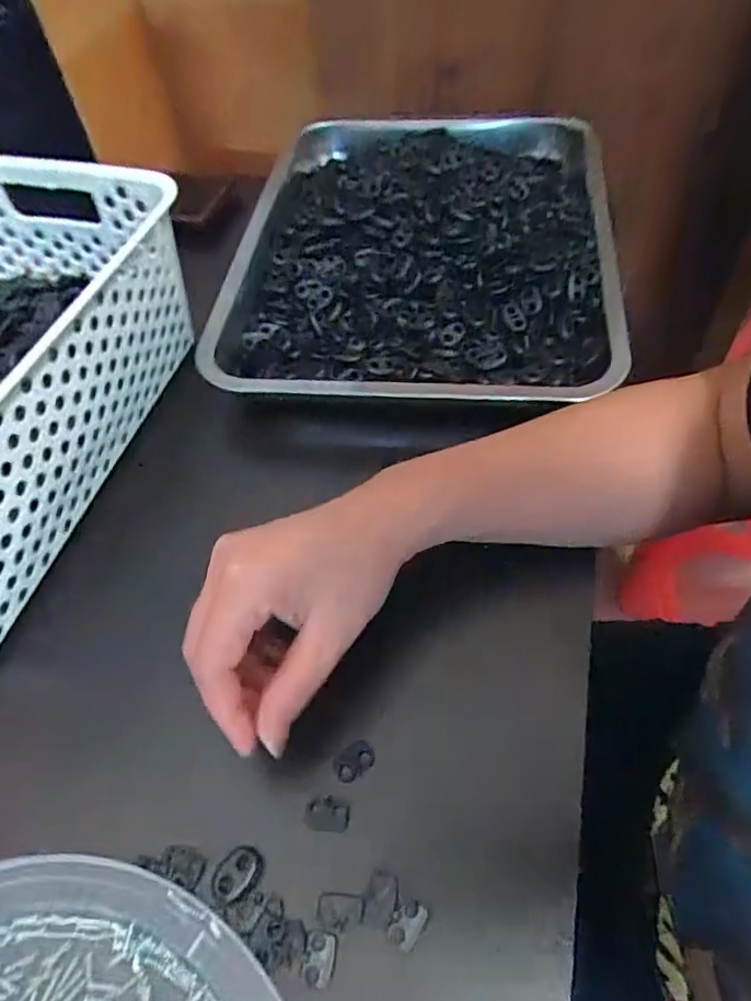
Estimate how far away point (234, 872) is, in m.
0.263
